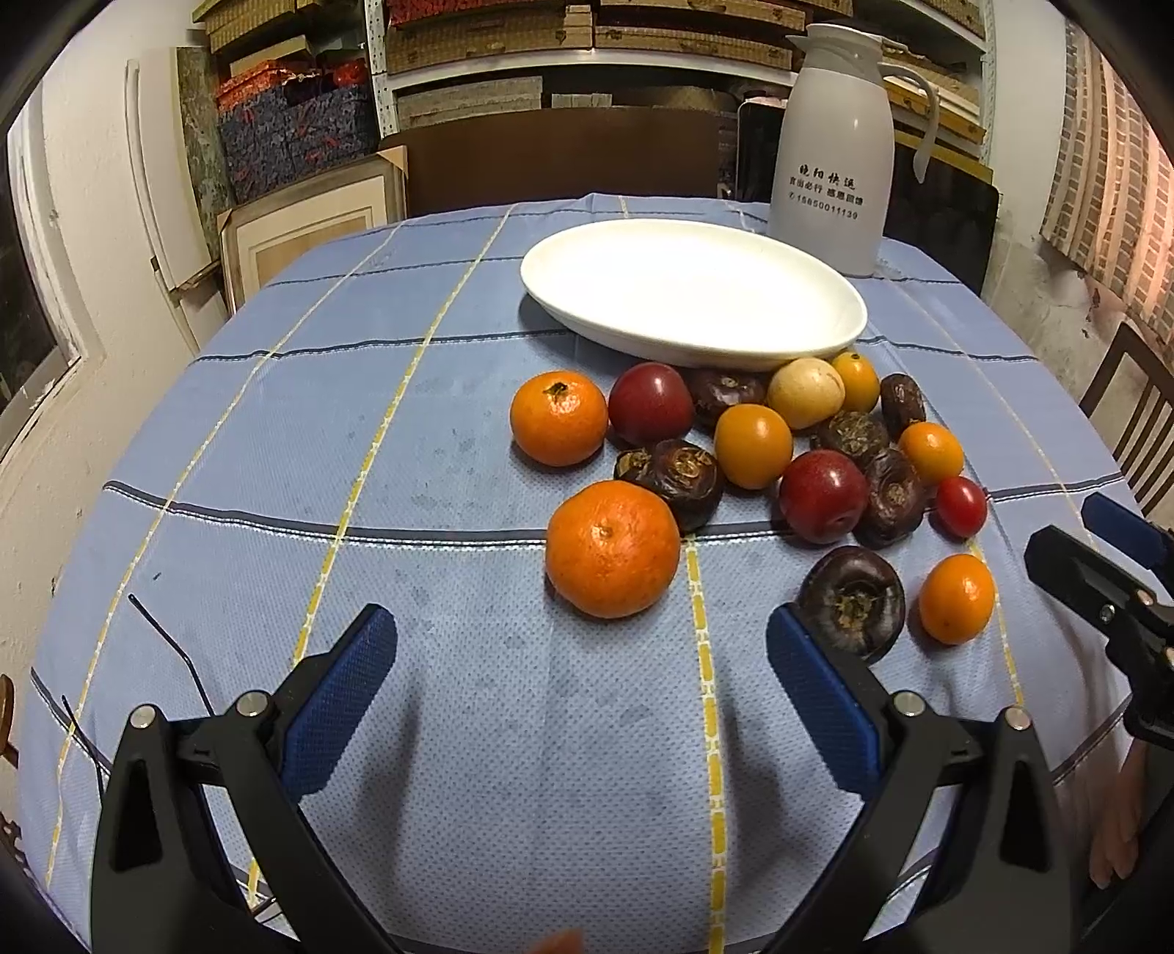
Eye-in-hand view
gripper opening for the small orange @ (613, 541) (cm): 4.4
the dark purple fruit @ (850, 601) vs the white plate @ (658, 289) closest: dark purple fruit
camera range to the white thermos jug @ (833, 170) (cm): 32.1
